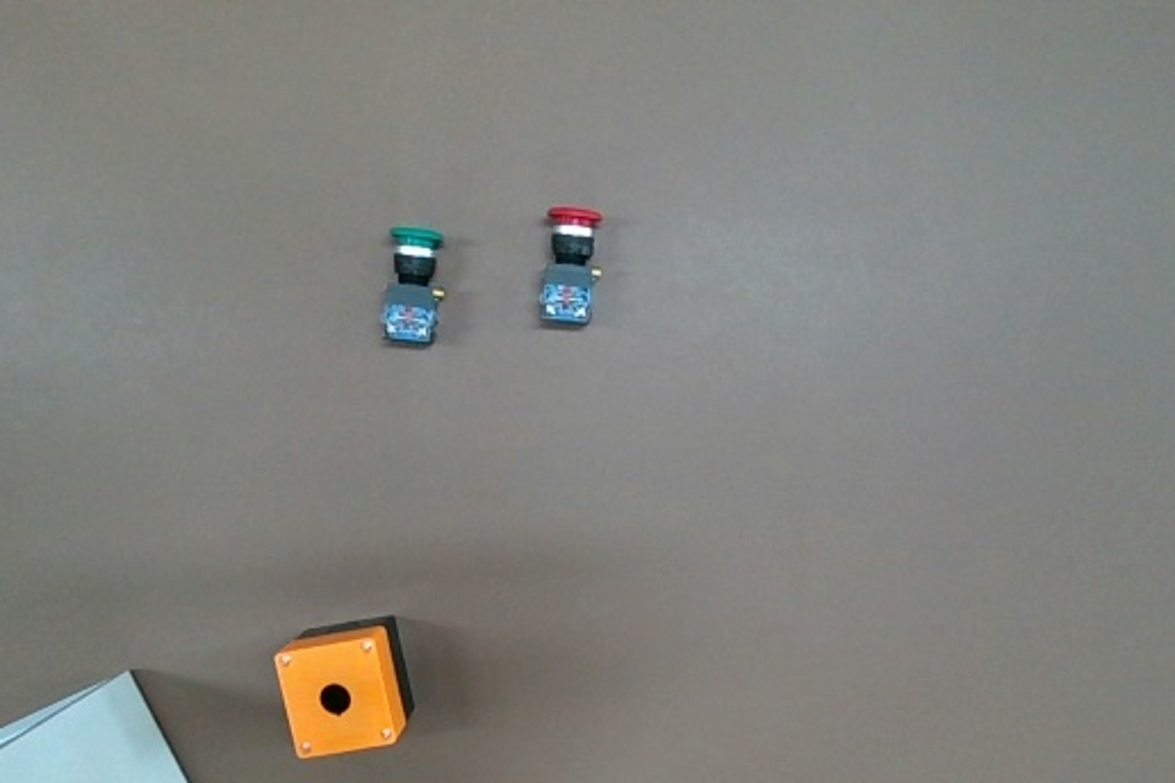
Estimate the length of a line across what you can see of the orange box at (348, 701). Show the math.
Real span ≈ 8.8 cm
Edges: (332, 627), (359, 749)
Span in pixels = √((359 - 332)² + (749 - 627)²) = 125 px
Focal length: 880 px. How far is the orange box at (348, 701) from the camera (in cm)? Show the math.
Depth = focal length × real span / span in pixels = 880 × 8.8 / 125 = 62.0 cm
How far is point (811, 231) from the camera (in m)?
0.627
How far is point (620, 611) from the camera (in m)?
0.665
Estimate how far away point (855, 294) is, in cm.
63.2
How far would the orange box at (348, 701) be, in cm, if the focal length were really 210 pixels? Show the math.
Depth = focal length × real span / span in pixels = 210 × 8.8 / 125 = 14.8 cm
